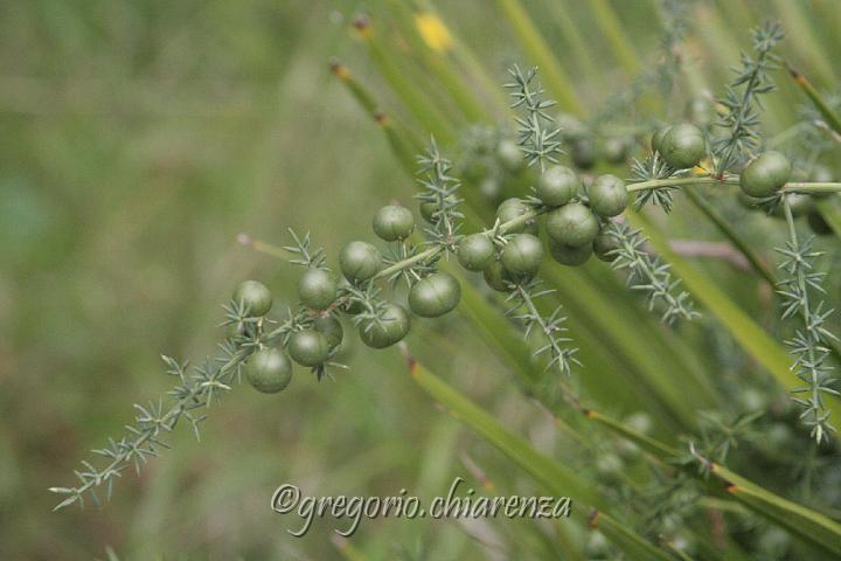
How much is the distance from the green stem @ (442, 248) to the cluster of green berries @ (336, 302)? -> approximately 1.7 cm
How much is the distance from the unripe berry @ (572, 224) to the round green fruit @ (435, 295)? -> approximately 2.1 cm
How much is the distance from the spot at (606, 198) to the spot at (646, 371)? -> approximately 11.0 cm
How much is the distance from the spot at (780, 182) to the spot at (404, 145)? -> approximately 10.6 cm
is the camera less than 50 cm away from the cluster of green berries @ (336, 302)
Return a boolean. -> true
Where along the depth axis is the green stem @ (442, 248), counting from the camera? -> approximately 20.3 cm
